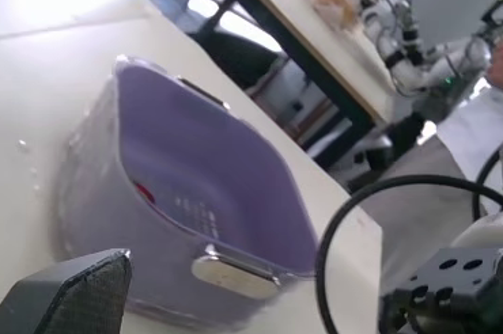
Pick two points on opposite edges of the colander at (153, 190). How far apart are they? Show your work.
Real size: about 15.4 cm
Edges: (70, 139), (295, 279)
Size in pixels = sqrt((295 - 70)^2 + (279 - 139)^2) = 265 px
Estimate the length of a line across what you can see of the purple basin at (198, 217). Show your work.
Real size: about 15.7 cm
Edges: (69, 139), (298, 279)
Size in pixels = sqrt((298 - 69)^2 + (279 - 139)^2) = 268 px
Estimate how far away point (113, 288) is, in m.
0.089
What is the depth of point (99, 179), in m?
0.261
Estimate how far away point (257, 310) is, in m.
0.327
